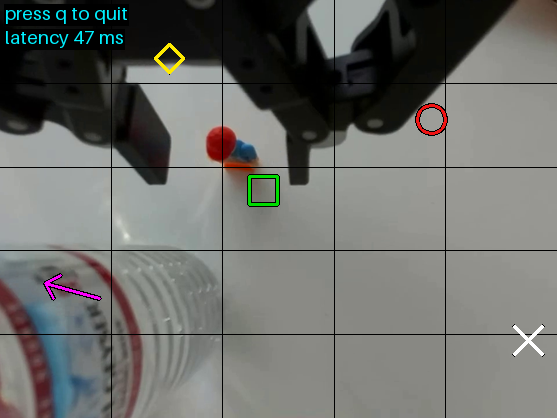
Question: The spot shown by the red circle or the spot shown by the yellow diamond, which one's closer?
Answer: The spot shown by the yellow diamond

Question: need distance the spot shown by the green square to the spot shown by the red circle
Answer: About 9.1 centimeters

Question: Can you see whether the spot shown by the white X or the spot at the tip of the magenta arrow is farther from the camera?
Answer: The spot shown by the white X

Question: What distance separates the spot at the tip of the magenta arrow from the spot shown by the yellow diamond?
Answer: About 5.4 centimeters

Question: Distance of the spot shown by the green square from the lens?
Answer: About 21.2 centimeters

